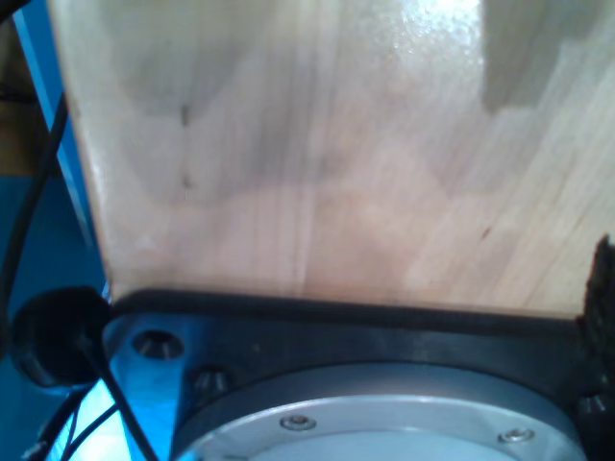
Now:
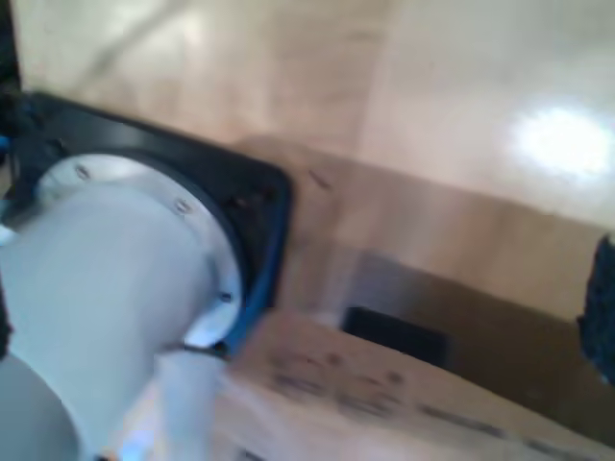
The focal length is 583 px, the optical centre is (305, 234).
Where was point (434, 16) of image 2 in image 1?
out of view
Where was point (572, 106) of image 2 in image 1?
out of view
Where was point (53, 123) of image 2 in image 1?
[202, 343]
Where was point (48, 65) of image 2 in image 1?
[185, 247]
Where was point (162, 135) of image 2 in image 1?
[467, 328]
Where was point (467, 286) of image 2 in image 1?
out of view
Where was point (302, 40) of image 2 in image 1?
out of view
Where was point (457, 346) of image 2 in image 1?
out of view
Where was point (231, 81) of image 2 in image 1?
out of view
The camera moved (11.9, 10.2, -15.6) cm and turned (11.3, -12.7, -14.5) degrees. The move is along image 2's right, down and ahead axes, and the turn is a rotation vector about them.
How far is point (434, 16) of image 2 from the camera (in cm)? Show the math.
In image 1: out of view, so can't triangulate
Depth: about 20.9 cm
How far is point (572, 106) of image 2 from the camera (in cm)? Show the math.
In image 1: out of view, so can't triangulate
Depth: about 20.9 cm
